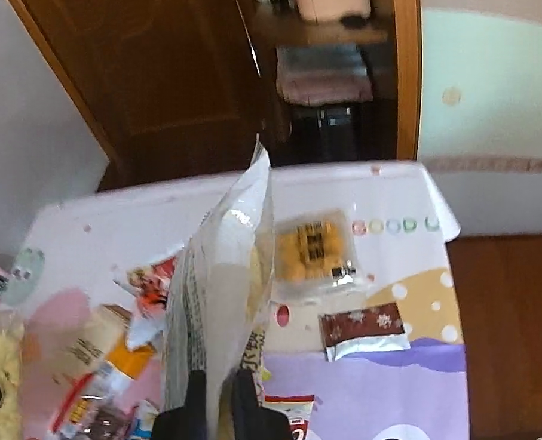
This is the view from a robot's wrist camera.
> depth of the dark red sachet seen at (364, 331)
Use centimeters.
33.5 centimetres
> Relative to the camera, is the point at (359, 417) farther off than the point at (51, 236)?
no
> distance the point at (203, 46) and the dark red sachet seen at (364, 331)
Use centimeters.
126.0 centimetres
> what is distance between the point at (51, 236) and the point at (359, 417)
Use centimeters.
55.1 centimetres
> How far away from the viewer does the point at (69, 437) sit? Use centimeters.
29.2 centimetres
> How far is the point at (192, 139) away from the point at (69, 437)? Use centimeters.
146.1 centimetres
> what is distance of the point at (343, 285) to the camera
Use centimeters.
35.8 centimetres
